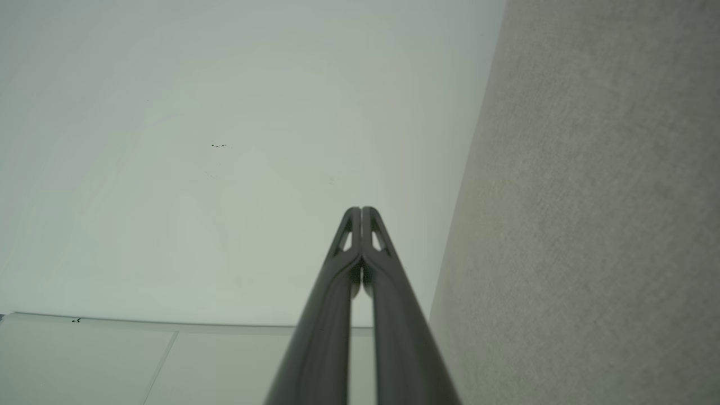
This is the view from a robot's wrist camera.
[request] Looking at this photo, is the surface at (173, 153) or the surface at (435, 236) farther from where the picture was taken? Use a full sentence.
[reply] Looking at the surface at (173, 153) and the surface at (435, 236), the one further back is the surface at (435, 236).
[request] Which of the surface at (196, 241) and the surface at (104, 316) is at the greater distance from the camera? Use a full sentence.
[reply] Between the surface at (196, 241) and the surface at (104, 316), the one lying at greater depth is the surface at (104, 316).
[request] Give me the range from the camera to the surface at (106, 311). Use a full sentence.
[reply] The range from the camera to the surface at (106, 311) is 97.6 centimeters.
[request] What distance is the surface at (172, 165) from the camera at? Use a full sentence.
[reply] The depth of the surface at (172, 165) is 66.0 centimeters.
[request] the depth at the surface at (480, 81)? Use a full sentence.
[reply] From the lens, the surface at (480, 81) is about 52.6 centimeters away.
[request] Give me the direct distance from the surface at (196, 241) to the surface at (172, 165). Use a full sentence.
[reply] Between the surface at (196, 241) and the surface at (172, 165), the distance is 24.6 centimeters.
